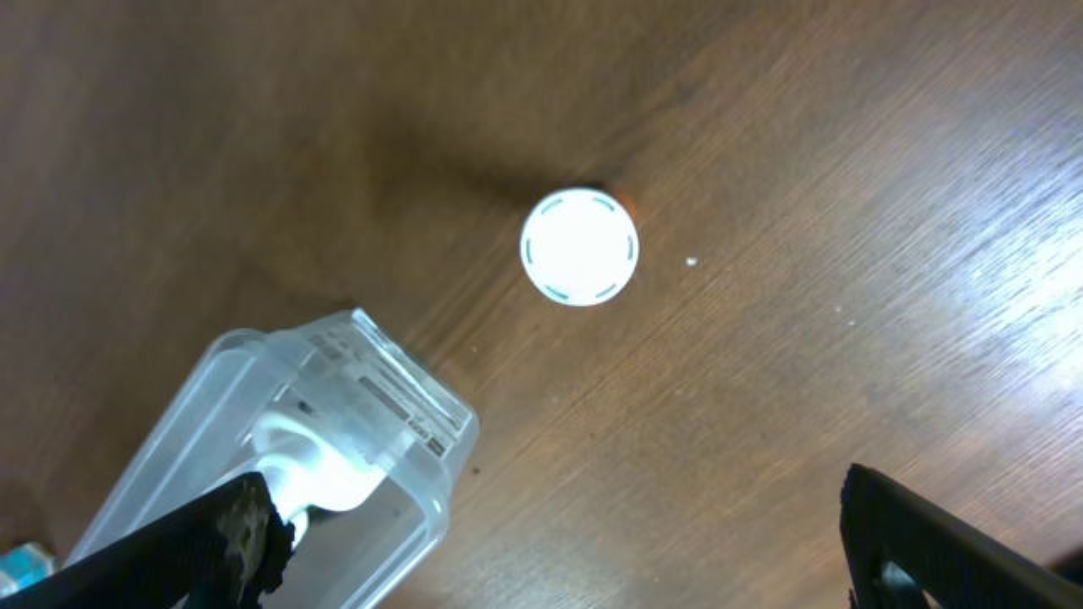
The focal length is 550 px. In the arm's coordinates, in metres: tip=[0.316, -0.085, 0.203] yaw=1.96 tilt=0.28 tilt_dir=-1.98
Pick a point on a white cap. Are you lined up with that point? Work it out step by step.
White cap: pixel (581, 239)
Spot straight below the gripper: (612, 284)
Offset right in the image: about -0.017 m
Offset up in the image: about 0.023 m
Image right, in the arm's axes = (cos(yaw), sin(yaw)) = (cos(1.96), sin(1.96)) = (-0.379, 0.925)
Image up, in the arm's axes = (-sin(yaw), cos(yaw)) = (-0.925, -0.379)
Move = offset right * image right + offset up * image up = -0.017 * (-0.379, 0.925) + 0.023 * (-0.925, -0.379) = (-0.015, -0.024) m
Goal = tip + move = (0.316, -0.085) + (-0.015, -0.024) = (0.301, -0.109) m
Length of the move = sqrt((-0.015)^2 + (-0.024)^2) = 0.028 m
Lined up (within 0.02 m)? 0.028 >= 0.02, so no
